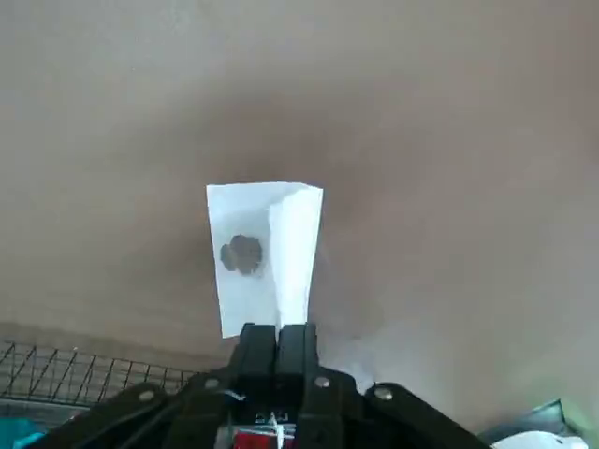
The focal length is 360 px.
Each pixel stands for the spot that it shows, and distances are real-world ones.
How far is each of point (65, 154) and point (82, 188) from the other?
2.2cm

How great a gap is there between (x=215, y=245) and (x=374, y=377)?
20.4 cm

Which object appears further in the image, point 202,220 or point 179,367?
point 179,367

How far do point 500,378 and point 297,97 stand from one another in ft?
1.165

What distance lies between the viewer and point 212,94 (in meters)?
0.217

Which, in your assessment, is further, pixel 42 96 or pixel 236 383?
pixel 42 96

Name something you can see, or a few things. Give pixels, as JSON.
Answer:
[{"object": "white tissue", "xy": [267, 253]}]

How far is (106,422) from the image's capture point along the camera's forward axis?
3.26 inches

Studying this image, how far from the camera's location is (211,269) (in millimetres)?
267

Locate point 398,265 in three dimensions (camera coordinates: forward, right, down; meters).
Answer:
(0.293, 0.078, 0.030)

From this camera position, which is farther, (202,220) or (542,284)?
(542,284)

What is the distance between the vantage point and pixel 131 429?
3.38 inches

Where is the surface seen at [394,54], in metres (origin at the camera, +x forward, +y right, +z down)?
(0.226, 0.058, -0.109)

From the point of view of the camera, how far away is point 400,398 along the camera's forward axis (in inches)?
3.74

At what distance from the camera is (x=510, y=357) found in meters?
0.368

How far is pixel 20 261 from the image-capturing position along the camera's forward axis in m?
0.240

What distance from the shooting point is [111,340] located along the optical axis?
27.8 centimetres

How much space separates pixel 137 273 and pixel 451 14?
0.884ft
